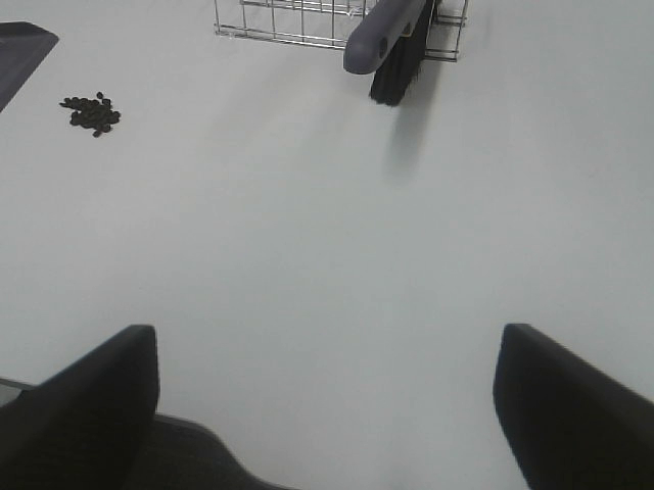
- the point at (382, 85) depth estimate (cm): 52.7
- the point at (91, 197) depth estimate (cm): 45.1
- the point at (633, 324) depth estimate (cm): 37.4
